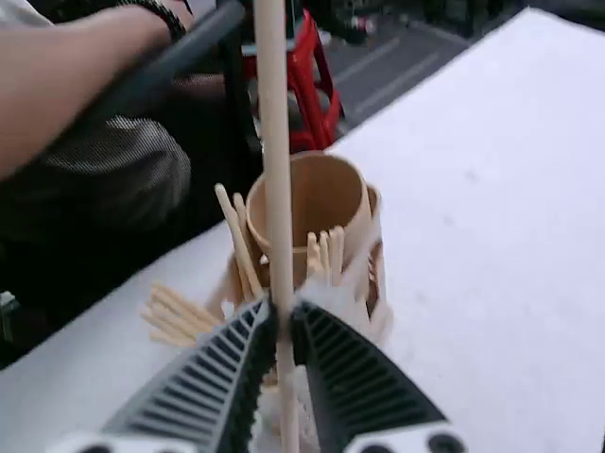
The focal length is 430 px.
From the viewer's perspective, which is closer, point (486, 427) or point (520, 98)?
point (486, 427)

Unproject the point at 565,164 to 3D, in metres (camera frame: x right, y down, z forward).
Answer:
(0.269, -0.065, 0.436)

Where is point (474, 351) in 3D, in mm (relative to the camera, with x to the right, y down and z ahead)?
(141, 101, 351)

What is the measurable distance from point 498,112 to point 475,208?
14.5 centimetres

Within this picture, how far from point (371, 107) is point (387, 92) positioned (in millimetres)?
102

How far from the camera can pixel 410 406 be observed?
0.087 meters

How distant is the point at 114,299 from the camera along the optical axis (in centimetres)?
47.2

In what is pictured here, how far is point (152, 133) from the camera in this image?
0.517 meters

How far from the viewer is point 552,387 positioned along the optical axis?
322mm

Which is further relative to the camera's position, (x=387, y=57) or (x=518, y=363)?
(x=387, y=57)

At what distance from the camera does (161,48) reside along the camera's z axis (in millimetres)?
422

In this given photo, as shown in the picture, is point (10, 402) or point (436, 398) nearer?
point (436, 398)

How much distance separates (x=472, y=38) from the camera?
181.7 centimetres

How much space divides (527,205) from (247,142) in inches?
15.76

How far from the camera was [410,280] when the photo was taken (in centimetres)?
40.2

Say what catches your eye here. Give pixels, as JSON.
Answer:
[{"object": "single wooden chopstick", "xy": [272, 142]}]

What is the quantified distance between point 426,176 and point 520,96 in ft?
0.526

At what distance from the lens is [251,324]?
0.390 feet
